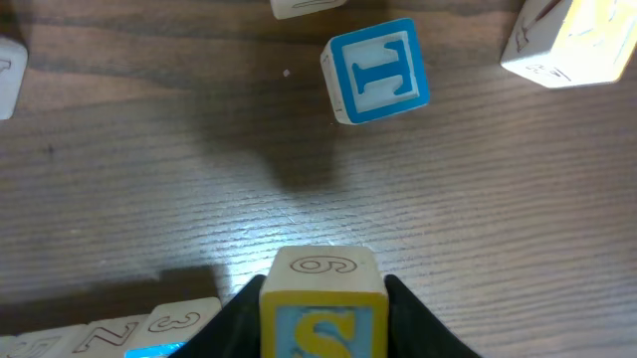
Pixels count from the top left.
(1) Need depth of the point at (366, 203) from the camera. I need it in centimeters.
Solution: 15.0 cm
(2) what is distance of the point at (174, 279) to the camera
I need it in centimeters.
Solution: 14.8 cm
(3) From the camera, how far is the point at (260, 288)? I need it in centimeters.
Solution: 8.2 cm
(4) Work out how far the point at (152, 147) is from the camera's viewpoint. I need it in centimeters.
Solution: 13.6 cm
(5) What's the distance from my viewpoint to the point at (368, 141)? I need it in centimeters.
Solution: 14.5 cm
